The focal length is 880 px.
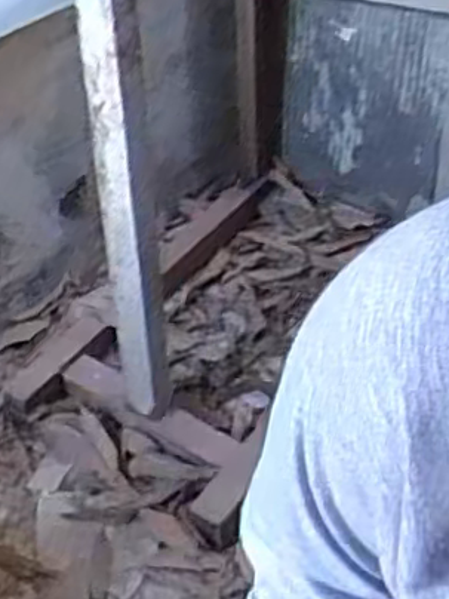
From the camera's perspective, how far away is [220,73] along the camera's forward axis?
1733 millimetres

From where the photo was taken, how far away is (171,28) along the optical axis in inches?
64.12

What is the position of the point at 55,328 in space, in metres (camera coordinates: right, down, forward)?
(-0.295, 0.050, 1.541)

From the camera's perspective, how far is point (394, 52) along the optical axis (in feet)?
5.26

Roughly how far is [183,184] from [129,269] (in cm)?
72.6

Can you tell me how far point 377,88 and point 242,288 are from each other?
18.15 inches

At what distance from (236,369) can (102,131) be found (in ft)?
1.95

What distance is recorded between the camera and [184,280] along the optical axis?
5.529 feet

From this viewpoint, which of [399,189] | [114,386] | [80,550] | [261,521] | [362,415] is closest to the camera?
[362,415]

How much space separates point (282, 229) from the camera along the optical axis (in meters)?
1.78

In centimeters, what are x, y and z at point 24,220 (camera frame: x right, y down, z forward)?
(-34.0, -13.4, 147.7)

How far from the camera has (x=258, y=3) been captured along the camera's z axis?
1620 mm

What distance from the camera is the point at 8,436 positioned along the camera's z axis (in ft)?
4.56

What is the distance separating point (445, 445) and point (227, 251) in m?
1.52

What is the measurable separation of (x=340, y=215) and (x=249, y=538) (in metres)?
1.40

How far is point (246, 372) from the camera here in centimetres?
151.2

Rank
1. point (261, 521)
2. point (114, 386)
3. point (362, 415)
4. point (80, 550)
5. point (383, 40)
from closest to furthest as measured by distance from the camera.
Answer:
1. point (362, 415)
2. point (261, 521)
3. point (80, 550)
4. point (114, 386)
5. point (383, 40)

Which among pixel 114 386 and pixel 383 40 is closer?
pixel 114 386

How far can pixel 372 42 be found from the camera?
1.61m

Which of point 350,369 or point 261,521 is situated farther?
point 261,521

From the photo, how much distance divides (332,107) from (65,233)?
0.59m

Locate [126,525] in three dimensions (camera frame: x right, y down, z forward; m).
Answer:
(-0.140, 0.316, 1.285)

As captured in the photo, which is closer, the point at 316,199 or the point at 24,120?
the point at 24,120
